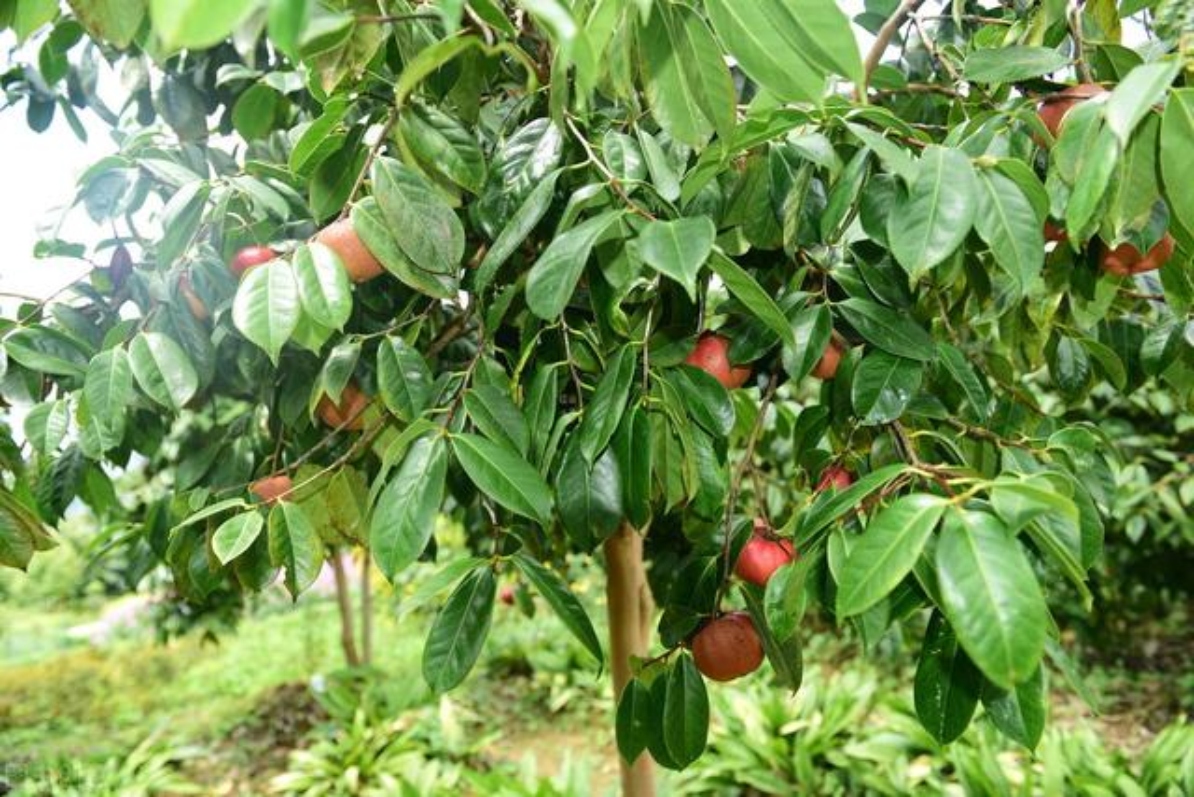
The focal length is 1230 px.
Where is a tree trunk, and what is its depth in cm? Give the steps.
Pixel: (344, 611)
Opposite edges: (336, 551), (353, 665)
Span in pixels = √((353 - 336)² + (665 - 551)²) = 115 px
Real span ≈ 42.7 cm
Distance from the camera = focal length · real span / span in pixels = 1230 · 42.7 / 115 = 456.7 cm
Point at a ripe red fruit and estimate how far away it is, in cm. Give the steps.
Pixel: (728, 648)
Opposite edges: (696, 665), (756, 631)
Span in pixels = √((756 - 696)² + (665 - 631)²) = 69 px
Real span ≈ 7.5 cm
Distance from the camera = focal length · real span / span in pixels = 1230 · 7.5 / 69 = 133.7 cm
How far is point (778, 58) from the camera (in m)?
0.945
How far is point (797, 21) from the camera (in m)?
0.908
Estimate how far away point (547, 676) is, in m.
4.820
